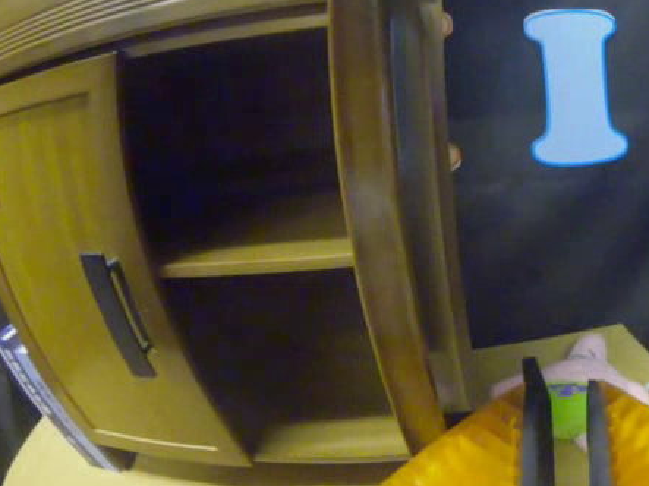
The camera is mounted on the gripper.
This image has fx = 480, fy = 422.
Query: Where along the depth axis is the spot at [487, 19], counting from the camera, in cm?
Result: The spot at [487, 19] sits about 67.5 cm away.
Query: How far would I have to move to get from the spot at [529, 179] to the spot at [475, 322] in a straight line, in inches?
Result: About 14.0 in apart.
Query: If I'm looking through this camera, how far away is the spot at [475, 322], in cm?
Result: About 91.3 cm from the camera.
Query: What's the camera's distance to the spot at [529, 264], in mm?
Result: 831 mm or so.
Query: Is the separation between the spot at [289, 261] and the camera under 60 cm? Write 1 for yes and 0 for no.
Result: 1
